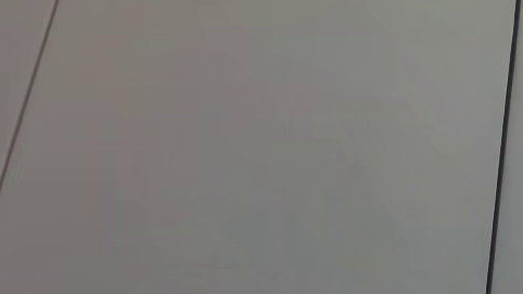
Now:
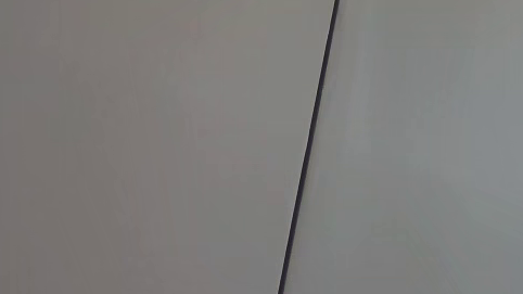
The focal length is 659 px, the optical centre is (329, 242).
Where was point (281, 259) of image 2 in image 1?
[497, 135]
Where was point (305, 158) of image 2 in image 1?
[511, 43]
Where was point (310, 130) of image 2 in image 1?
[514, 17]
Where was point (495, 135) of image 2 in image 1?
out of view
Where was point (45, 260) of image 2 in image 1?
[305, 155]
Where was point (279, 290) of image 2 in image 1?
[498, 162]
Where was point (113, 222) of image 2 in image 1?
[352, 121]
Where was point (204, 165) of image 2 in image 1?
[420, 63]
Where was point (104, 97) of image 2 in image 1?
[334, 21]
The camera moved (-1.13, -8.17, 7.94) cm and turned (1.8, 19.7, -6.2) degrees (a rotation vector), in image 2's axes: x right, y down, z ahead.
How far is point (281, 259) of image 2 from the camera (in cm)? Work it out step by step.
Match in image 1: (497, 135)
Lens distortion: small
Without the rotation = (497, 135) rotated by (-1.8, -19.7, 6.2) degrees = (276, 165)
Parallax in y = 165 - 259 = -94 px
Pixels from centre = 165 - 242 = -77 px
Depth = (focal length * move down - pixels from centre * move ahead) / parallax = (659 * (-8.17) - (-77) * 7.94) / (-94) = (-5384.03 - (-611.38)) / (-94) = -4772.65 / (-94) = 50.8 cm
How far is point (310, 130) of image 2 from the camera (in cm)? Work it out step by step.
Match in image 1: (514, 17)
Lens distortion: small
Without the rotation = (514, 17) rotated by (-1.8, -19.7, 6.2) degrees = (303, 57)
Parallax in y = 57 - 130 = -73 px
Pixels from centre = 57 - 242 = -185 px
Depth = (focal length * move down - pixels from centre * move ahead) / parallax = (659 * (-8.17) - (-185) * 7.94) / (-73) = (-5384.03 - (-1468.9)) / (-73) = -3915.13 / (-73) = 53.6 cm
